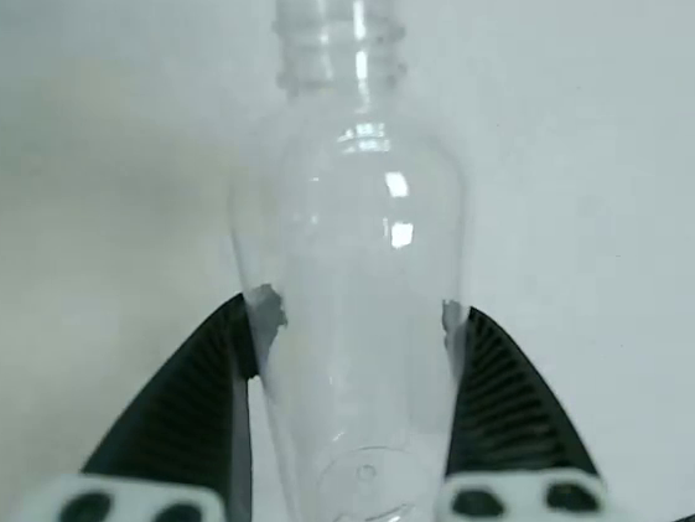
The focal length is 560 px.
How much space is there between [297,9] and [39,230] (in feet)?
0.313

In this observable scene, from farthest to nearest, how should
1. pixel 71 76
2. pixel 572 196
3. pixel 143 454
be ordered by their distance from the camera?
pixel 572 196 > pixel 71 76 > pixel 143 454

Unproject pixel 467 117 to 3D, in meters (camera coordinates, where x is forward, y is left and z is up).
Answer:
(0.185, -0.040, 0.048)

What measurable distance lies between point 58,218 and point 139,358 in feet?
0.155

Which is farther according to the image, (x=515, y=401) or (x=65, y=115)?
(x=65, y=115)

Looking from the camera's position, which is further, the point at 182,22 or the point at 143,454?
the point at 182,22

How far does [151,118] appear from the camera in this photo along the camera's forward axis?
15.9 centimetres

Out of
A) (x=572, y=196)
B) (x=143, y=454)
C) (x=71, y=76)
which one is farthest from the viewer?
(x=572, y=196)

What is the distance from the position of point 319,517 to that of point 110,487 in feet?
0.316

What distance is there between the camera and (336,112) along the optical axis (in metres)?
0.158

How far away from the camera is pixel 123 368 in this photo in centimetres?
17.4

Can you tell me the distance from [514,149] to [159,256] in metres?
0.123

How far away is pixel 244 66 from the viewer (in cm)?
16.1

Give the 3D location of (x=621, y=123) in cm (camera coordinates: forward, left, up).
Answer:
(20.2, -10.1, 5.1)

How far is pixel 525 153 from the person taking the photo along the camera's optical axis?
0.637ft

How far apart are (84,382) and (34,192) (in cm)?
5.7

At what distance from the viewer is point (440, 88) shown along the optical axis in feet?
0.589

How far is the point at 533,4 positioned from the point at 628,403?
165mm

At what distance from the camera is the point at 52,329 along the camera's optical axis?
0.543 feet

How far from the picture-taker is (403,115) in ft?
0.576

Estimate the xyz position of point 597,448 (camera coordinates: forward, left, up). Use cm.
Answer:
(23.5, -10.7, -8.0)

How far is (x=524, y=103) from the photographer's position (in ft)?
0.622

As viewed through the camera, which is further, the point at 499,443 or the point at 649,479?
the point at 649,479
